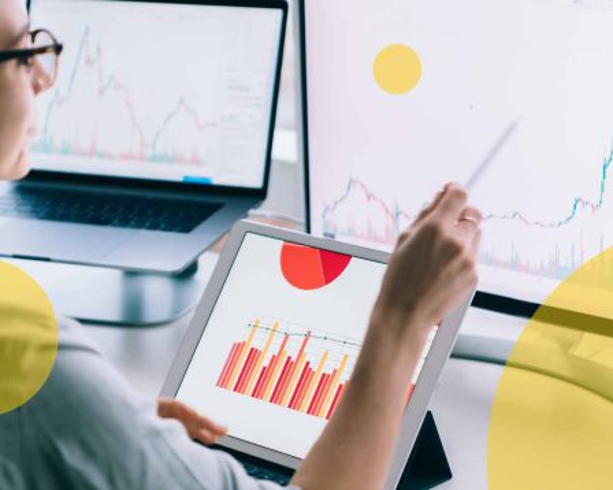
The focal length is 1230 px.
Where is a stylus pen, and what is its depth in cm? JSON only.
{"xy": [491, 155], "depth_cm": 116.4}
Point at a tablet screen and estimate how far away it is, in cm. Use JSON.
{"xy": [283, 342], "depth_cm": 112.8}
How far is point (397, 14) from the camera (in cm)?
119.6
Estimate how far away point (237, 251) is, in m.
1.18
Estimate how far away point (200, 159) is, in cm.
144.9
